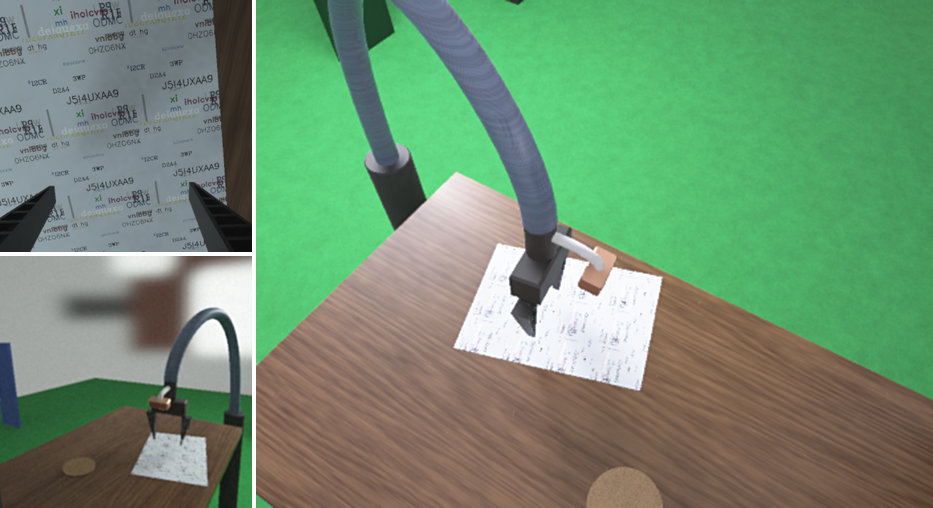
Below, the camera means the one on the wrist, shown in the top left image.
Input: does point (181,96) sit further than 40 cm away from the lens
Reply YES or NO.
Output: NO
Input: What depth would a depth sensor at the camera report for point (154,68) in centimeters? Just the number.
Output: 17.5
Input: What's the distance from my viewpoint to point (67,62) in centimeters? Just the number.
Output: 17.4
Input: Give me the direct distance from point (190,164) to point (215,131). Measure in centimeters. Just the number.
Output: 3.2
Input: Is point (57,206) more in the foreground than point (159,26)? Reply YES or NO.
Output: NO
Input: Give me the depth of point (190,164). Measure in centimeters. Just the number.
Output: 19.2
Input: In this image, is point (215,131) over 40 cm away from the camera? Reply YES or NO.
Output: NO
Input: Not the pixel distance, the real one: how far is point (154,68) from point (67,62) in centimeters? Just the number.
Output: 6.1
